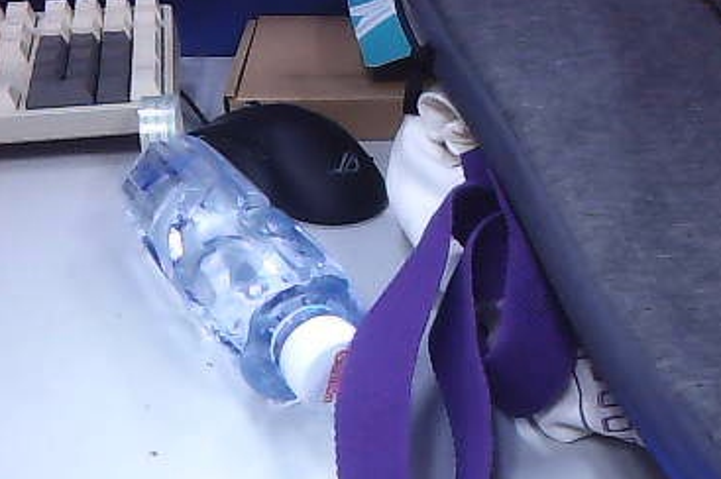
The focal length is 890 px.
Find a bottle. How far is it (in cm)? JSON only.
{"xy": [260, 283], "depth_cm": 30.3}
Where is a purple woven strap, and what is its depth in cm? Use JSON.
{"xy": [507, 362], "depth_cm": 30.5}
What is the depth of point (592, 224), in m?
0.297
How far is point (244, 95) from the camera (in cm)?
55.2
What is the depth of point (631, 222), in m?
0.299
